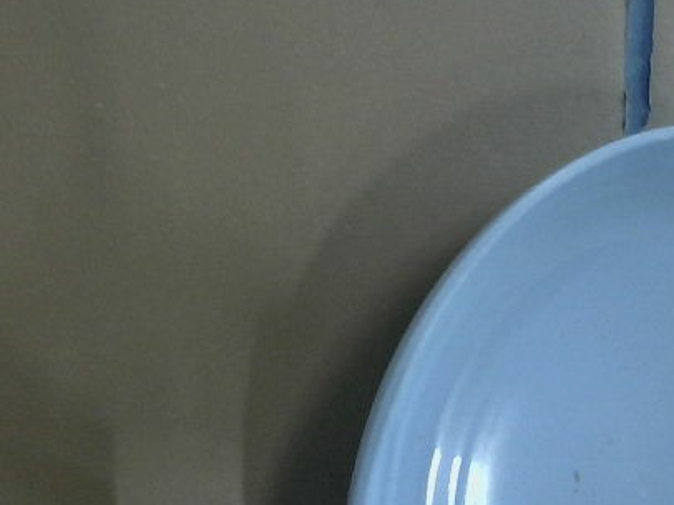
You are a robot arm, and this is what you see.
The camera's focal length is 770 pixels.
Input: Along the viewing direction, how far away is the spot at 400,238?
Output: ~18.9 centimeters.
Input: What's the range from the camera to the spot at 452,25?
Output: ~19.0 centimeters.
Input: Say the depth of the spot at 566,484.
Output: ~20.5 centimeters.
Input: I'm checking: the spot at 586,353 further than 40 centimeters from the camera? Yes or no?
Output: No.
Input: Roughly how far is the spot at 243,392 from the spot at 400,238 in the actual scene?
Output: ~5.2 centimeters.
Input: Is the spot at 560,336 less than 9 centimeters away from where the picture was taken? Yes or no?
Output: No.
